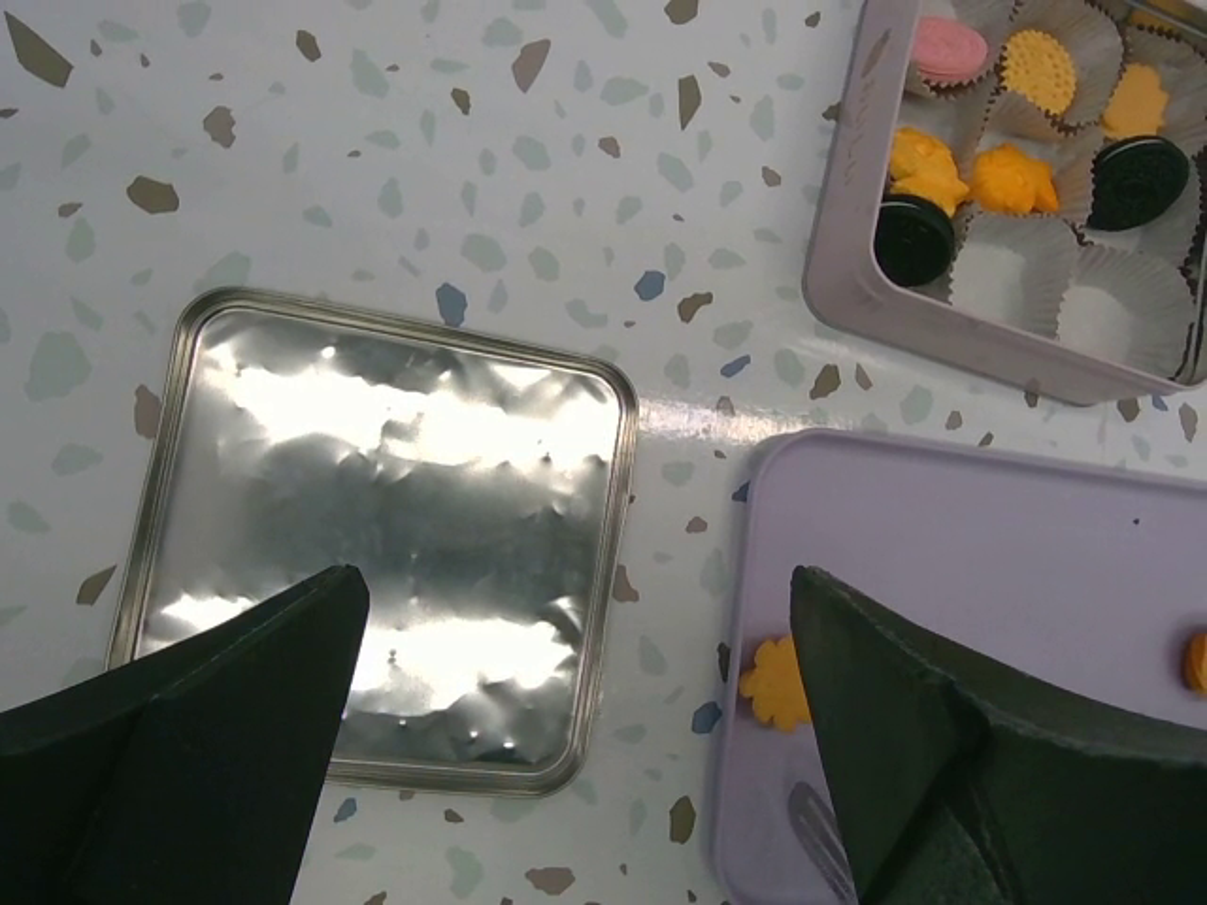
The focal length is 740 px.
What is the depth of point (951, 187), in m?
0.323
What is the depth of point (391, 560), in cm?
30.2
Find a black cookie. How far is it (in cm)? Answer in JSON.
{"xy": [1141, 174], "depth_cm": 35.1}
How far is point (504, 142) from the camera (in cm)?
32.1
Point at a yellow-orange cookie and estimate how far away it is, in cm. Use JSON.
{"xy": [1038, 65], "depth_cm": 36.2}
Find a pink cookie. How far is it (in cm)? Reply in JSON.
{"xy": [949, 48], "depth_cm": 34.0}
